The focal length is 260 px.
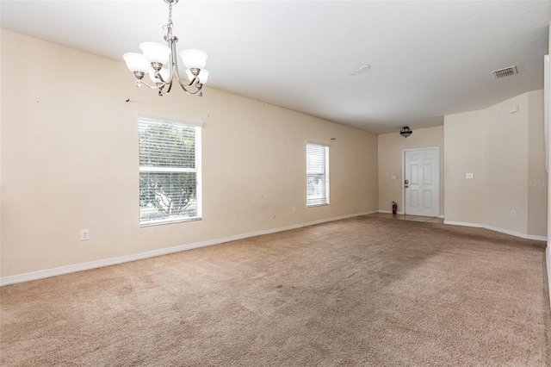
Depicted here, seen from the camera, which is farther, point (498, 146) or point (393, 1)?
point (498, 146)

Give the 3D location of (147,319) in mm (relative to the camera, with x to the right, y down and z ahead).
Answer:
(-1001, 1062, 2066)

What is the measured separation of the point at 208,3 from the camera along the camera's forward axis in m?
2.36

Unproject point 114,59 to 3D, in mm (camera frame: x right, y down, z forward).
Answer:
(-2104, -1621, 3439)

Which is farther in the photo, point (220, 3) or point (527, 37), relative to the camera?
point (527, 37)

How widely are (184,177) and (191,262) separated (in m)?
1.36

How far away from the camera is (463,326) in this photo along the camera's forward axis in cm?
192

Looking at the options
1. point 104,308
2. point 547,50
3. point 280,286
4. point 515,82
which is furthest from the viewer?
point 515,82

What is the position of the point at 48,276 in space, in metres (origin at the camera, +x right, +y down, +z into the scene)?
(-2.58, 1.05, 3.00)

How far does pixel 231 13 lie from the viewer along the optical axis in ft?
8.15

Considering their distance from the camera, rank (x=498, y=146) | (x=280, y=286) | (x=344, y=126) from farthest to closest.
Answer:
(x=344, y=126) > (x=498, y=146) > (x=280, y=286)

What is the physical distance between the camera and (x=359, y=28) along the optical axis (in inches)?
108

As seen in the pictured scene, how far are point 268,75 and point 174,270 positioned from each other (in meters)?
3.00

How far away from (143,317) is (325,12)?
10.1ft

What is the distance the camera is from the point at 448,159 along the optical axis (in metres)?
6.46

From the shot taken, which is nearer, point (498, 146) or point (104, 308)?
point (104, 308)

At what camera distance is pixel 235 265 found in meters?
3.36

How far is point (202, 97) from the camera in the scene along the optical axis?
4406 mm

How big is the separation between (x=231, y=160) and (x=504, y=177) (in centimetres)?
551

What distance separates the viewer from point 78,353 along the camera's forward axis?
165 centimetres

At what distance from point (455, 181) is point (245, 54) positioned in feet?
19.2

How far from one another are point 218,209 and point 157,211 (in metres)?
1.01

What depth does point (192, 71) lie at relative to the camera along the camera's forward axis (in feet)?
7.33
